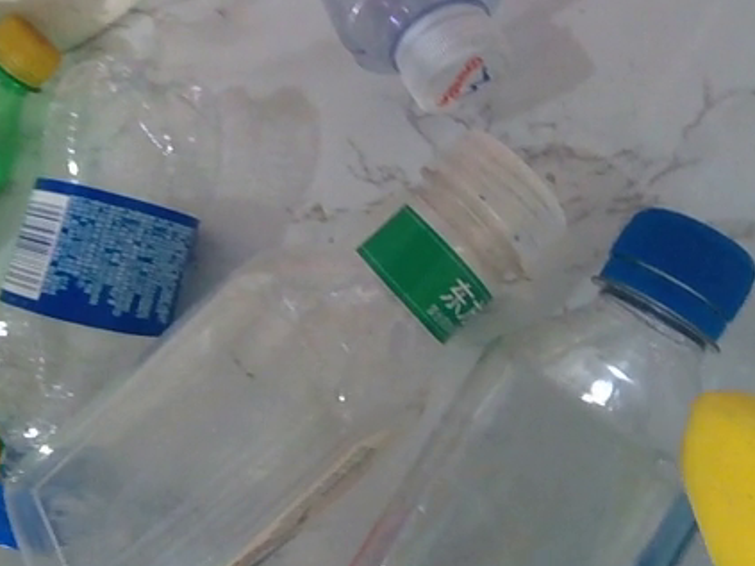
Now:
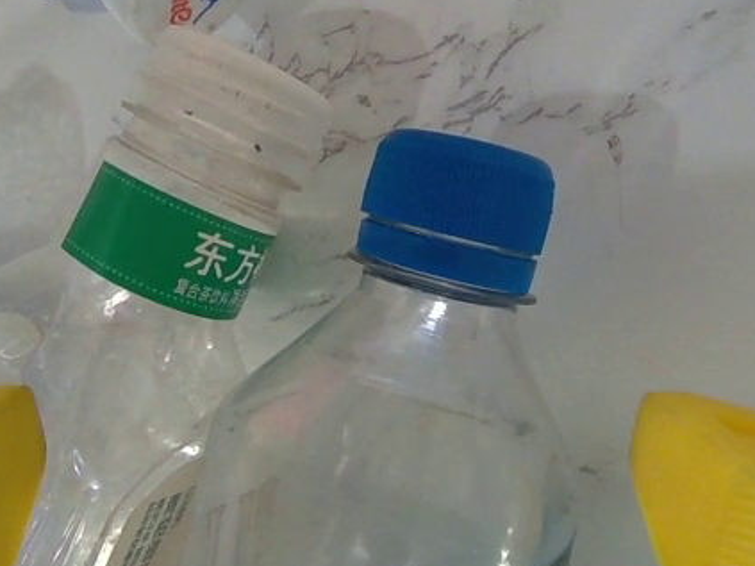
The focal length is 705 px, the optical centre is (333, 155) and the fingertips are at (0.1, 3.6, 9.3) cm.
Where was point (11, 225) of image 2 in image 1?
[244, 196]
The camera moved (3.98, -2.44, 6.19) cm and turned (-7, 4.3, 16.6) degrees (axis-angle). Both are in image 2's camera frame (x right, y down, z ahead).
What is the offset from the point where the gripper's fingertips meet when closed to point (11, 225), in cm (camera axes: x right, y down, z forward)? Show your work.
Match in image 1: (244, 196)
Lens distortion: small
With the camera's turn undone = (244, 196) rotated by (7, -4.3, -16.6) degrees = (194, 143)
Parallax in x = 194 − 11 = 183 px
Pixels from centre = 194 − 333 = -139 px
Depth = (focal length × move right − pixels from centre × move ahead) / parallax = (705 × 3.98 − (-139) × 6.19) / 183 = (2805.9 − (-860.41)) / 183 = 3666.31 / 183 = 20.0 cm
Right of the camera = (x − centre x) × depth / focal length = (11 − 333) × 20.0 / 705 = -9.1 cm
Down from the camera = (y − centre y) × depth / focal length = (225 − 155) × 20.0 / 705 = 2.0 cm
Offset = (right, down, depth) − fingertips = (-9.1, 2.0, 20.0) − (0.1, 3.6, 9.3) = (-9.2, -1.6, 10.7) cm
Between the fingers? no
